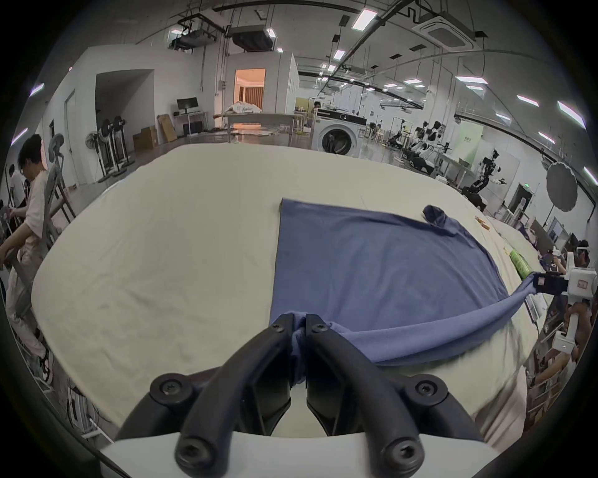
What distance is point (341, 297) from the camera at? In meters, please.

0.250

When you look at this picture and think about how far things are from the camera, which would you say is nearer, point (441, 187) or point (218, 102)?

point (441, 187)

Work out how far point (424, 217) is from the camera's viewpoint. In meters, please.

0.497

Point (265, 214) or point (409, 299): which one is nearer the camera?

point (409, 299)

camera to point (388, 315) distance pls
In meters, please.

0.232

